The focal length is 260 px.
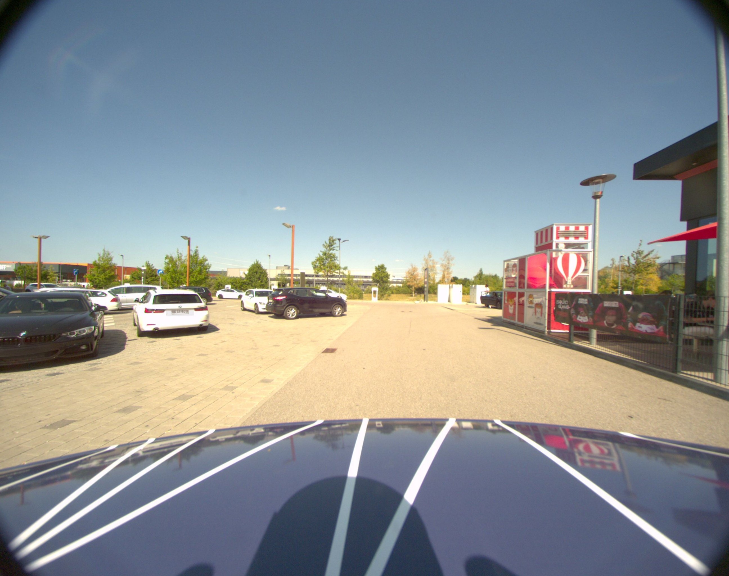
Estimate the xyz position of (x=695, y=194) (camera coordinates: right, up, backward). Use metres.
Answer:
(12.22, 3.56, -9.50)

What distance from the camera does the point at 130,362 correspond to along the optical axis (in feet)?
18.6

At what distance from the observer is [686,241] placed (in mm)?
4932

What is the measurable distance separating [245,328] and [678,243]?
12.8 meters

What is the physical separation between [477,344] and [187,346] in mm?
8290

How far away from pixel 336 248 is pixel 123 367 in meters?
19.1

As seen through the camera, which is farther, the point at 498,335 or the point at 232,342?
the point at 498,335

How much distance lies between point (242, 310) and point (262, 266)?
91.8ft

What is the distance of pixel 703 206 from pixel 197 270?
103 ft

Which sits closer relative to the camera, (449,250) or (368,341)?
(368,341)

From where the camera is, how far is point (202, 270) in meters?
24.4

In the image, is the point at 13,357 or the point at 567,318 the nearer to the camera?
the point at 13,357

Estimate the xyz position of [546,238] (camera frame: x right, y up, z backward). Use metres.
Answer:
(6.84, 1.98, -9.70)

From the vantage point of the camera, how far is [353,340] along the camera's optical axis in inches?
326

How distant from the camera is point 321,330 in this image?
1029cm

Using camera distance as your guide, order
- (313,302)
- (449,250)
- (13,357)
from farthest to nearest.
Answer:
(449,250) → (313,302) → (13,357)

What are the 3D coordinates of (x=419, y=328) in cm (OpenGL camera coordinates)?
(222, -154, -1065)

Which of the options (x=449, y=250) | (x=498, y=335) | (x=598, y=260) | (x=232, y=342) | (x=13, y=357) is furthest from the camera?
(x=449, y=250)

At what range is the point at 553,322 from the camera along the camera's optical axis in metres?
7.52

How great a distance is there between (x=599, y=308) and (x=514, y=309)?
13.3ft

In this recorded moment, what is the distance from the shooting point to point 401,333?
9352 millimetres

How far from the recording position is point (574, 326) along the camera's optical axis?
6287 millimetres

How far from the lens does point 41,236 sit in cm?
2312
